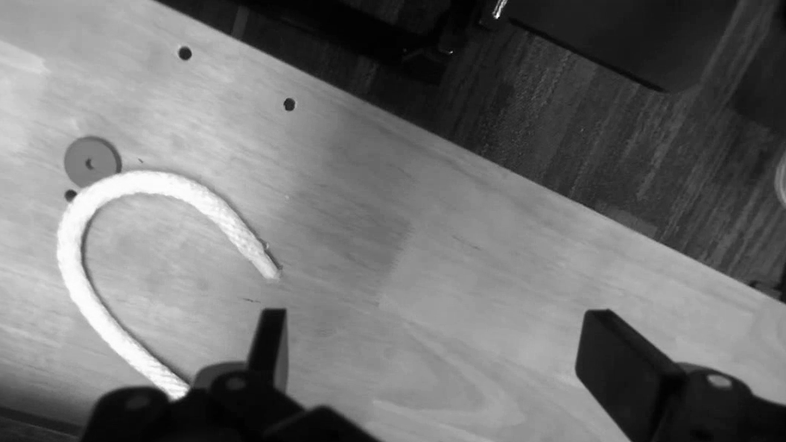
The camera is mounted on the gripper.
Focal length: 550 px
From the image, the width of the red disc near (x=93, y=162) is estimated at 4.0 centimetres.
